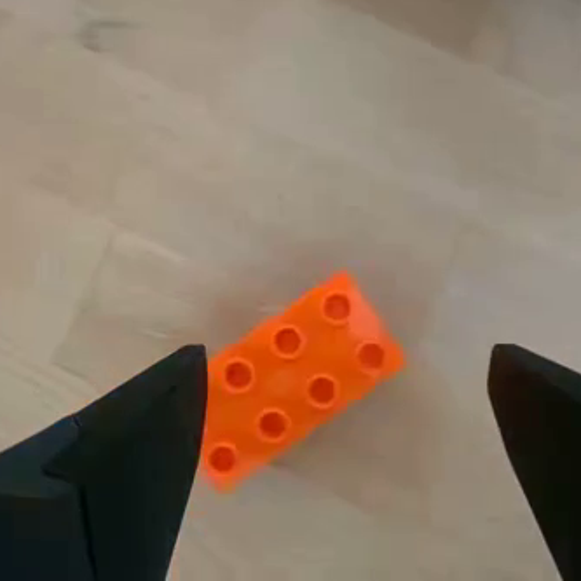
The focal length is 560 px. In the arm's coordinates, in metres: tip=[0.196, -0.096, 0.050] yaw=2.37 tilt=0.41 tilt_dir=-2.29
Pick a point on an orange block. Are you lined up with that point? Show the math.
Orange block: at (295, 377)
Spot straight below the gripper: (339, 351)
Offset right in the picture ≈ -0.011 m
Offset up in the picture ≈ -0.008 m
Picture right, in the arm's axes = (cos(yaw), sin(yaw)) = (cos(2.37), sin(2.37)) = (-0.717, 0.697)
Picture up, in the arm's axes = (-sin(yaw), cos(yaw)) = (-0.697, -0.717)
Move = offset right × picture right + offset up × picture up = -0.011 × (-0.717, 0.697) + (-0.008) × (-0.697, -0.717) = (0.013, -0.002) m
New position = tip + move = (0.196, -0.096) + (0.013, -0.002) = (0.209, -0.098) m
Length of the move = √(0.013² + (-0.002)²) = 0.013 m
Lined up (within 0.02 m)? 0.013 < 0.02, so yes
